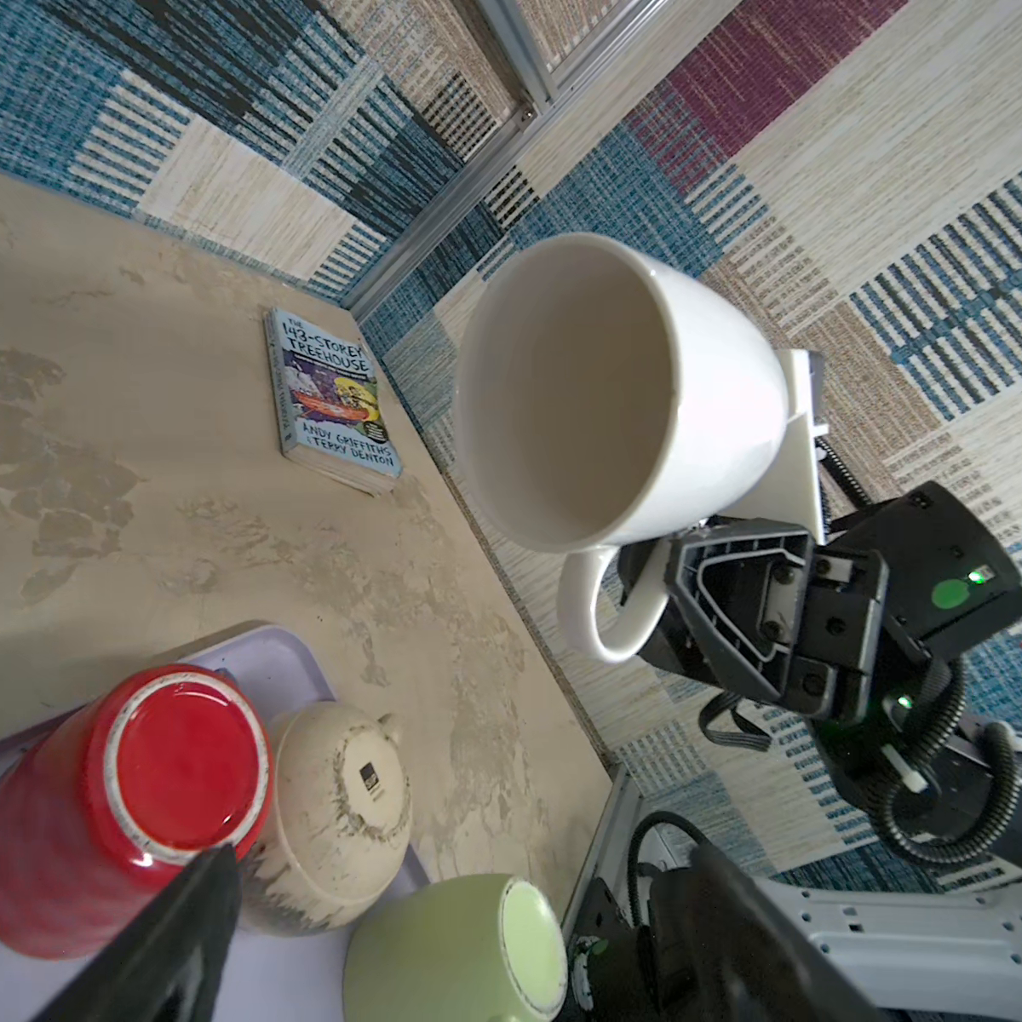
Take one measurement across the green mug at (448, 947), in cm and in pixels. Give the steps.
Real span ≈ 12.1 cm
Edge pixels: (349, 947), (563, 947)
Apparent span = 563 − 349 = 214 px
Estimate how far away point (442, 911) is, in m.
0.308
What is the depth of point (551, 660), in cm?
78.0
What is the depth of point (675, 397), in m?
0.134
